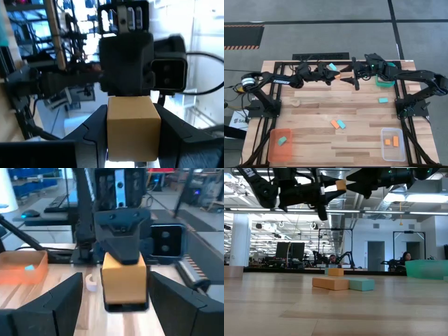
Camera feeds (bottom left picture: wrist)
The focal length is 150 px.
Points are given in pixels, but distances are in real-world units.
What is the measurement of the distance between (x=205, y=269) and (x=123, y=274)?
2437mm

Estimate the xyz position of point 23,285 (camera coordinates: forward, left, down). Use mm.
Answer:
(513, 316, 119)

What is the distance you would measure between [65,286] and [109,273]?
38 millimetres

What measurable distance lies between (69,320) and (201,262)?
2.598 metres

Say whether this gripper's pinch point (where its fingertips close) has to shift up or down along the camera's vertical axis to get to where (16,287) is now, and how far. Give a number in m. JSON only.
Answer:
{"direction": "down", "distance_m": 0.106}

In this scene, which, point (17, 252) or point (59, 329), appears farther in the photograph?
point (17, 252)

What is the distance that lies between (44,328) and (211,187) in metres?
5.656

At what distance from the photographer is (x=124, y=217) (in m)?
0.159

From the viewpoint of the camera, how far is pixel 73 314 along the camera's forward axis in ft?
0.262

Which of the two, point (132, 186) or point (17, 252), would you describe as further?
point (17, 252)

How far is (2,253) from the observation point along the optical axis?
1.843ft

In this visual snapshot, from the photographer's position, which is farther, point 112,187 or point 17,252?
point 17,252

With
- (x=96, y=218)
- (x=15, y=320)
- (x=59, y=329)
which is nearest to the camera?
(x=15, y=320)

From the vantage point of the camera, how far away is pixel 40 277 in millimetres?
529

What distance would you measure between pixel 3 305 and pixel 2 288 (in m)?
0.086

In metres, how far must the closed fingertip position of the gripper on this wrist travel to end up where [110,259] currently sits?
0.017

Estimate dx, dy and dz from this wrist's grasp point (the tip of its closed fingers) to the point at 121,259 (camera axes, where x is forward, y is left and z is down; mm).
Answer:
(-1, -4, -14)

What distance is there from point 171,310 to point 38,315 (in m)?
0.062

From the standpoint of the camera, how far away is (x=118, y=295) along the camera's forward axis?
0.113 metres

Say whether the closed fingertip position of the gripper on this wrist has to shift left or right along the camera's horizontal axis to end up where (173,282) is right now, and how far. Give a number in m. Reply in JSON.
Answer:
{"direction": "right", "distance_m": 0.032}

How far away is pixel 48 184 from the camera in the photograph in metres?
4.737

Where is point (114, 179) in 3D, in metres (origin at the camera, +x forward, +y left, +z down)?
(0.168, -0.002, -0.081)

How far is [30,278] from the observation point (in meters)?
0.511

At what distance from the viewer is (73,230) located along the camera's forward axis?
99.2cm

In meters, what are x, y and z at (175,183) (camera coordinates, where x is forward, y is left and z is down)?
(5.524, -2.244, -2.427)

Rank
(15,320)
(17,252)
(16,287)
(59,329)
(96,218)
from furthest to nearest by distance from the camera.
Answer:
(17,252) > (16,287) > (96,218) > (59,329) > (15,320)

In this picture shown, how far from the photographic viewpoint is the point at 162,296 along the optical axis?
85mm
